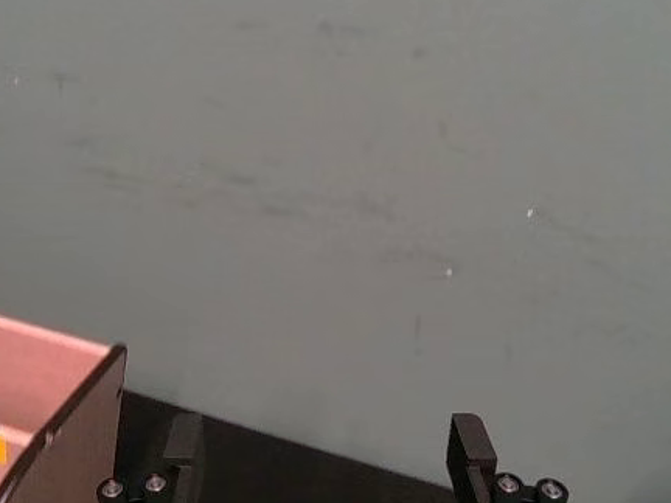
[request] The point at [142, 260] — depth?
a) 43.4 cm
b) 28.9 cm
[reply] a
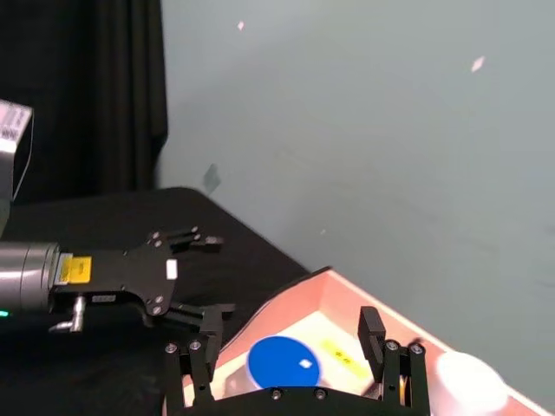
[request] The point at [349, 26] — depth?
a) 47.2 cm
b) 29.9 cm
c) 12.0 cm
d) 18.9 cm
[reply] a
